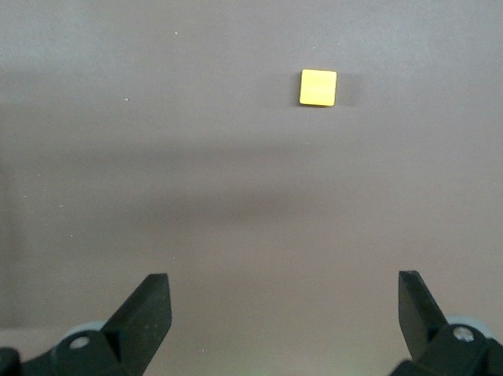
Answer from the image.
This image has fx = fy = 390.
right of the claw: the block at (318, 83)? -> Yep
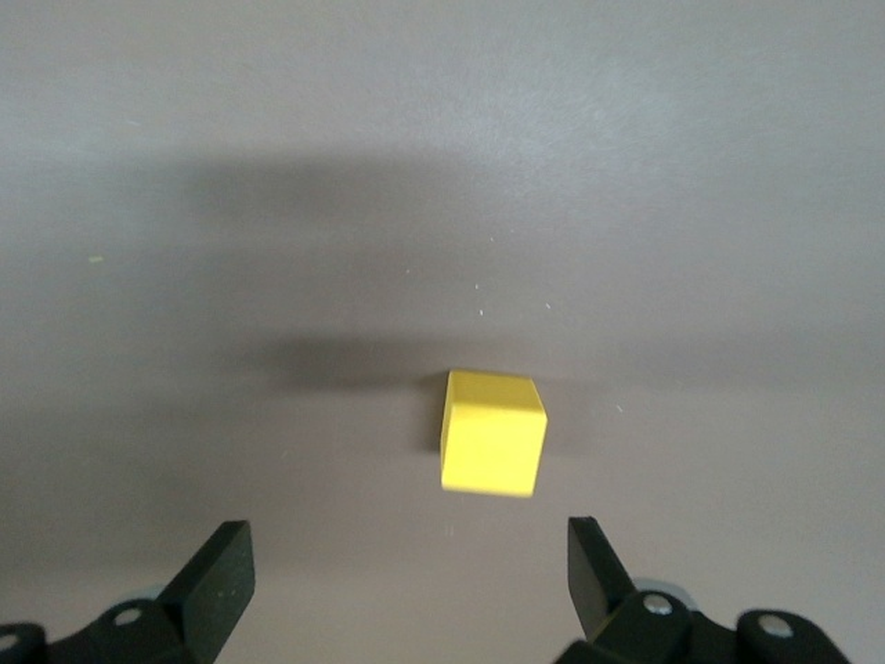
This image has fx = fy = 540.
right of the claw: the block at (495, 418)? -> Yep
